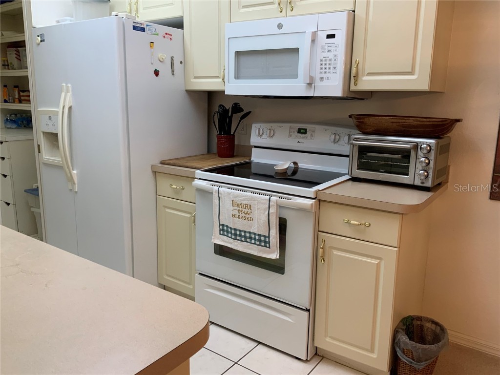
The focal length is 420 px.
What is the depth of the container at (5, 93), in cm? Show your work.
Opposite edges: (4, 84), (5, 103)
Physical size ≈ 20.4 cm
Size in the image = √((5 − 4)² + (103 − 84)²) = 19 px
Depth = focal length × physical size / size in the image = 420 × 20.4 / 19 = 450.9 cm
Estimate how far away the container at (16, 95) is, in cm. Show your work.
Opposite edges: (15, 85), (17, 103)
Physical size ≈ 19.7 cm
Size in the image = √((17 − 15)² + (103 − 85)²) = 18 px
Depth = focal length × physical size / size in the image = 420 × 19.7 / 18 = 459.7 cm
